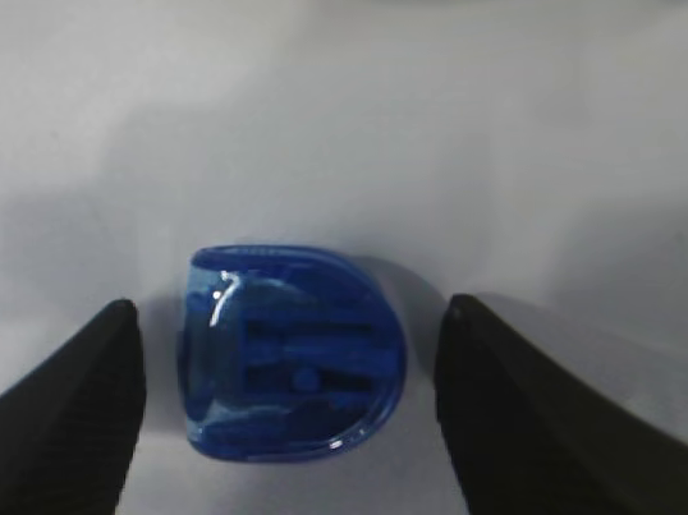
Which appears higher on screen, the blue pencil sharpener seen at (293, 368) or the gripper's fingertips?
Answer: In the picture, the gripper's fingertips appear higher than the blue pencil sharpener seen at (293, 368).
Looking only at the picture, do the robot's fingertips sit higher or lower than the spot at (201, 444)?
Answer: In the picture, the robot's fingertips appear higher than the spot at (201, 444).
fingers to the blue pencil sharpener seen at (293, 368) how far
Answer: About 0.5 inches from the blue pencil sharpener seen at (293, 368).
